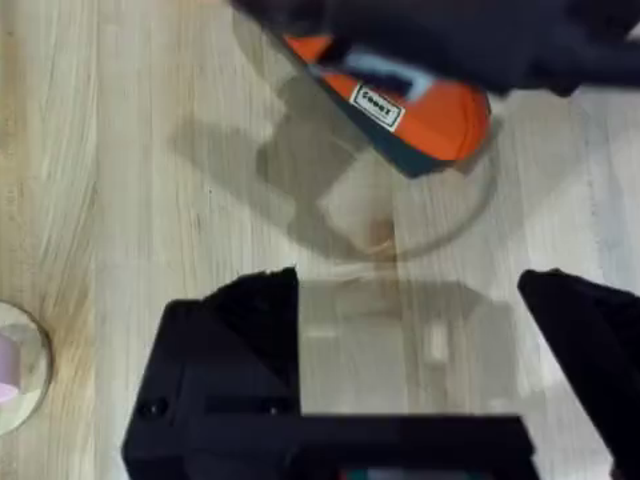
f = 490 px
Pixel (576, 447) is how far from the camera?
Roughly 33 cm from the viewpoint.

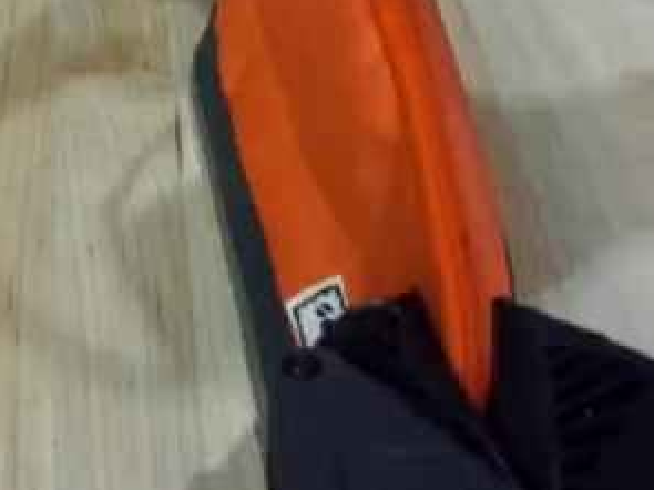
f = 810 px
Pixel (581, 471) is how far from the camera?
Roughly 14 cm from the viewpoint.

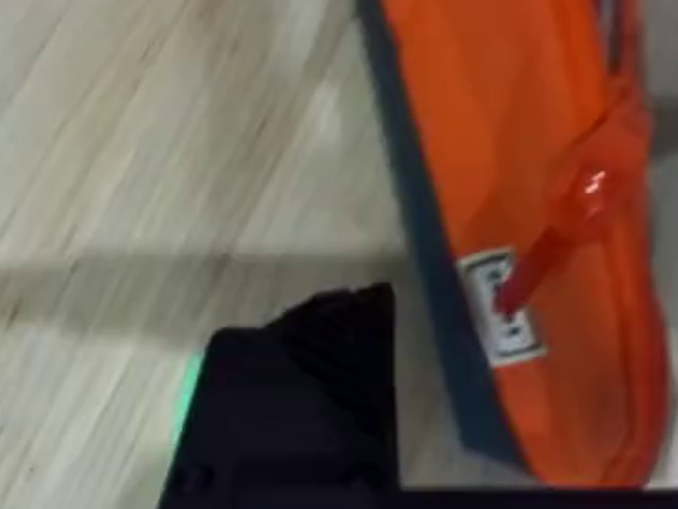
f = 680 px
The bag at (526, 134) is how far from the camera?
Roughly 18 cm from the viewpoint.

